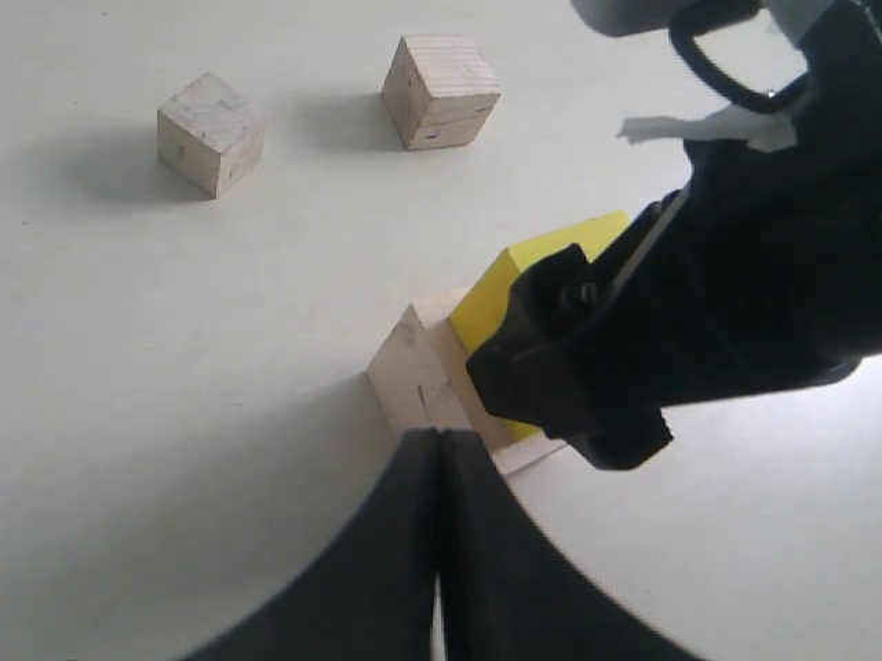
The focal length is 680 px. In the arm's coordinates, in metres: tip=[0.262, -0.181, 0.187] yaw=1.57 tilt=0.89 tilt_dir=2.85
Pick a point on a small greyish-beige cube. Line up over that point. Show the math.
Small greyish-beige cube: pixel (212, 130)
Going straight down, the gripper lands at: (277, 583)
Offset right in the picture: about -0.060 m
Offset up in the picture: about 0.207 m
Picture right, in the arm's axes = (cos(yaw), sin(yaw)) = (cos(1.57), sin(1.57)) = (0.001, 1.000)
Picture up, in the arm's axes = (-sin(yaw), cos(yaw)) = (-1.000, 0.001)
Move = offset right * picture right + offset up * picture up = -0.060 * (0.001, 1.000) + 0.207 * (-1.000, 0.001) = (-0.207, -0.060) m
Goal = tip + move = (0.262, -0.181) + (-0.207, -0.060) = (0.055, -0.241) m
Length of the move = sqrt((-0.207)^2 + (-0.060)^2) = 0.216 m
Already lined up (within 0.02 m)? 0.216 >= 0.02, so no
